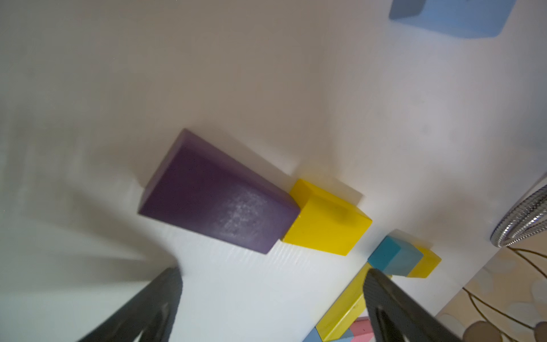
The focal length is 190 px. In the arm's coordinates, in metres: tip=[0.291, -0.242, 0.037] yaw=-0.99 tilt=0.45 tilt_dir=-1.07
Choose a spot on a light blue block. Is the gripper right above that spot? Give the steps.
Light blue block: pixel (460, 18)
Where the gripper would land: (257, 246)
Offset right in the picture ~ 0.086 m
Offset up in the picture ~ 0.104 m
Picture right, in the arm's axes = (cos(yaw), sin(yaw)) = (cos(-0.99), sin(-0.99)) = (0.549, -0.836)
Picture up, in the arm's axes = (-sin(yaw), cos(yaw)) = (0.836, 0.549)
Move = offset right * picture right + offset up * picture up = 0.086 * (0.549, -0.836) + 0.104 * (0.836, 0.549) = (0.134, -0.015) m
Target = tip + move = (0.291, -0.242) + (0.134, -0.015) = (0.425, -0.257) m
Length of the move = sqrt(0.134**2 + (-0.015)**2) = 0.135 m
Lined up (within 0.02 m)? 0.135 >= 0.02, so no
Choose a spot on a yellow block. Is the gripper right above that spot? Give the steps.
Yellow block: pixel (331, 223)
Where the gripper would land: (257, 246)
Offset right in the picture ~ 0.037 m
Offset up in the picture ~ 0.015 m
Picture right, in the arm's axes = (cos(yaw), sin(yaw)) = (cos(-0.99), sin(-0.99)) = (0.549, -0.836)
Picture up, in the arm's axes = (-sin(yaw), cos(yaw)) = (0.836, 0.549)
Move = offset right * picture right + offset up * picture up = 0.037 * (0.549, -0.836) + 0.015 * (0.836, 0.549) = (0.033, -0.023) m
Target = tip + move = (0.291, -0.242) + (0.033, -0.023) = (0.324, -0.265) m
Length of the move = sqrt(0.033**2 + (-0.023)**2) = 0.040 m
Lined up (within 0.02 m)? 0.040 >= 0.02, so no
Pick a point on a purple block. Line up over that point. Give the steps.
Purple block: pixel (206, 194)
Where the gripper would land: (257, 246)
Offset right in the picture ~ -0.023 m
Offset up in the picture ~ 0.050 m
Picture right, in the arm's axes = (cos(yaw), sin(yaw)) = (cos(-0.99), sin(-0.99)) = (0.549, -0.836)
Picture up, in the arm's axes = (-sin(yaw), cos(yaw)) = (0.836, 0.549)
Move = offset right * picture right + offset up * picture up = -0.023 * (0.549, -0.836) + 0.050 * (0.836, 0.549) = (0.029, 0.047) m
Target = tip + move = (0.291, -0.242) + (0.029, 0.047) = (0.320, -0.195) m
Length of the move = sqrt(0.029**2 + 0.047**2) = 0.055 m
Lined up already (within 0.02 m)? 0.055 >= 0.02, so no
